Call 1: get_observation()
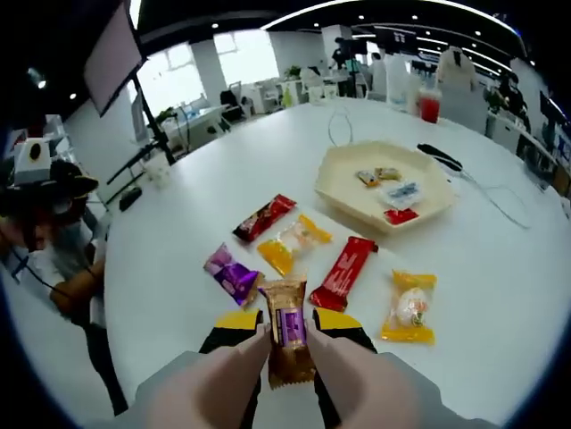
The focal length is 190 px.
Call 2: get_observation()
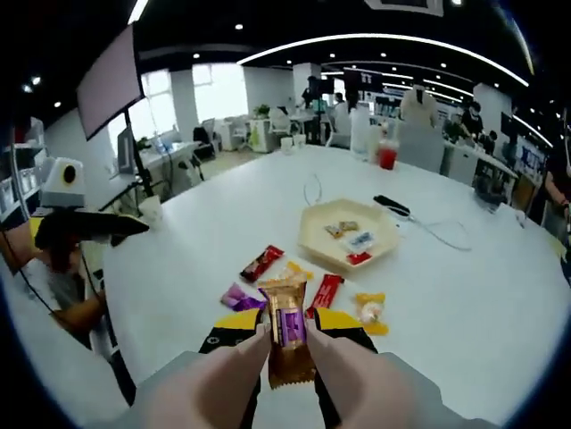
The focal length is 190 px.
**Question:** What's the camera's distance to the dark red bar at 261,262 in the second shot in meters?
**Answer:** It's 0.335 m away.

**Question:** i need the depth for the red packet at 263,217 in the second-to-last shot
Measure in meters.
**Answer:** It's 0.246 m away.

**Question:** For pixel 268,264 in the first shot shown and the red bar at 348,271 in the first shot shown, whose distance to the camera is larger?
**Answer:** Pixel 268,264 in the first shot shown is farther.

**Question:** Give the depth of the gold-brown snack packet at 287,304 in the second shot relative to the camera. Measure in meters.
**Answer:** Depth: 0.119 m.

